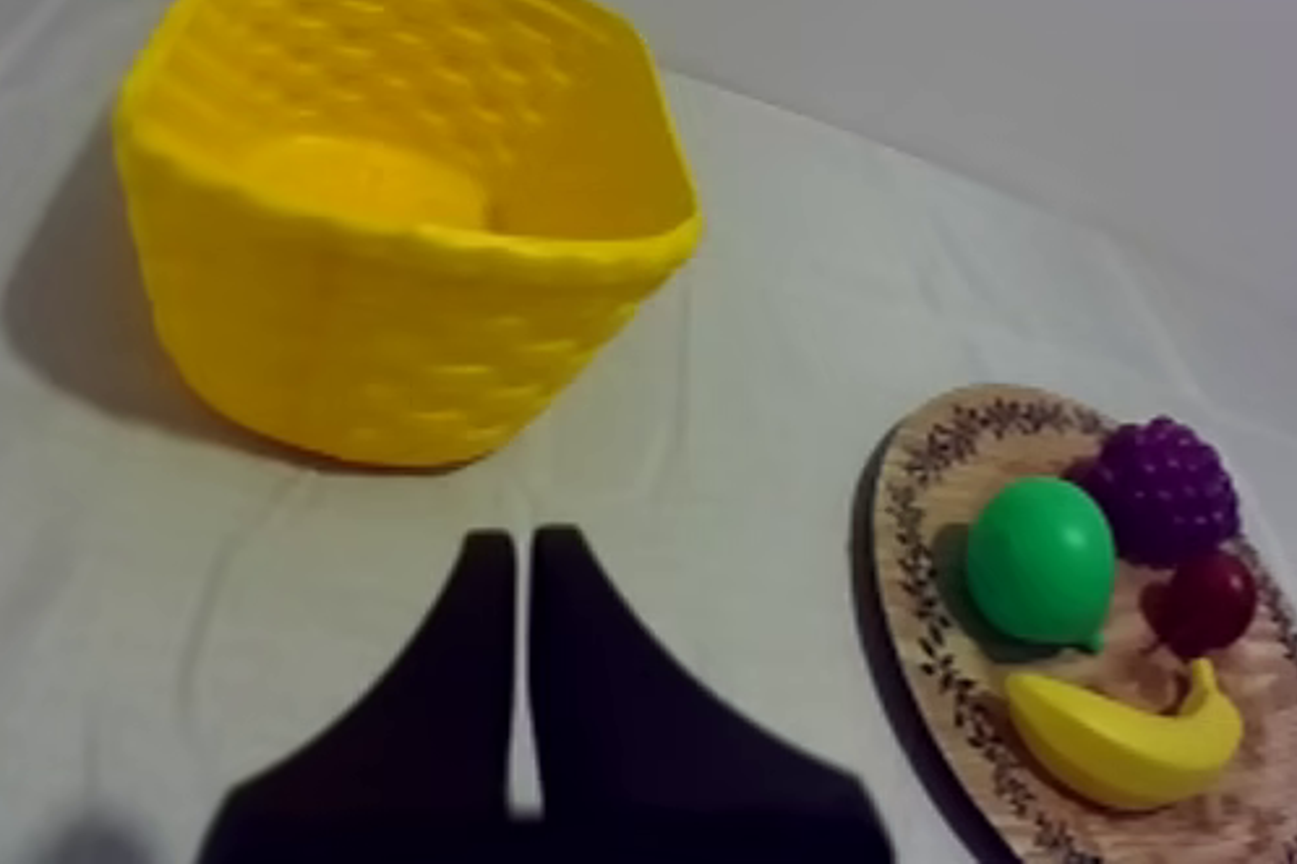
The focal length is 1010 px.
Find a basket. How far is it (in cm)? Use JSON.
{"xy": [408, 186], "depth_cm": 47.8}
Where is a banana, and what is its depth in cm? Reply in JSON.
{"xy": [1139, 760], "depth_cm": 31.5}
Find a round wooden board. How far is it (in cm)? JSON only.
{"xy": [987, 437], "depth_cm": 48.4}
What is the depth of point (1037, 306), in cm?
64.0
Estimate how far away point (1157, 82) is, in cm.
68.3
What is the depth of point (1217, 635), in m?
0.401
